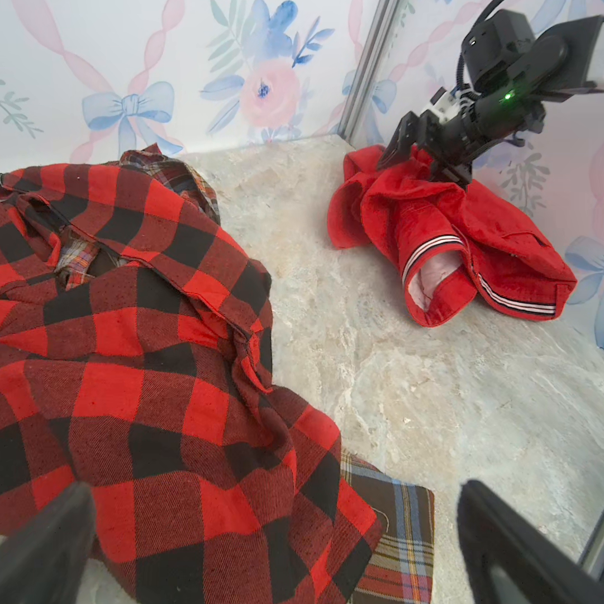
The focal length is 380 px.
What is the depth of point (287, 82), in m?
0.727
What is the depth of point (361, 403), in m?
0.415
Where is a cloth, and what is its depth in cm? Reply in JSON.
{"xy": [461, 243], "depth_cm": 47.9}
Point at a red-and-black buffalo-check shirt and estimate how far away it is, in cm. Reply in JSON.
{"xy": [111, 380], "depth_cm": 26.1}
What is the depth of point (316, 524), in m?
0.267
